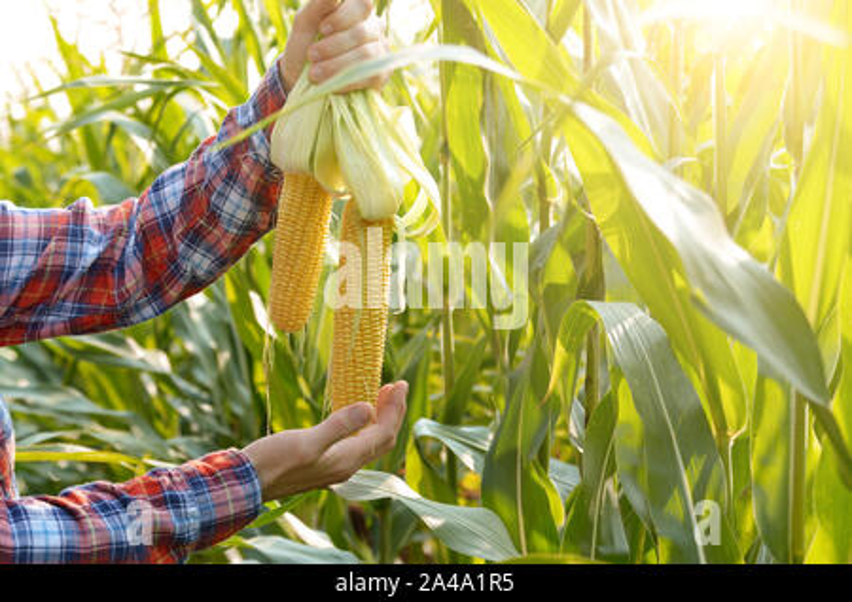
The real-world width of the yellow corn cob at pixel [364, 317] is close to 0.04 metres.
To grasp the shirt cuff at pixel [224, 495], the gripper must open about 0.07 metres.
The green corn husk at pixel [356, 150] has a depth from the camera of 1.17 metres.
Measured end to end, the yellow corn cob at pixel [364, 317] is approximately 0.17 metres.
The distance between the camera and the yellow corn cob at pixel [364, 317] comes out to 1.20 metres.
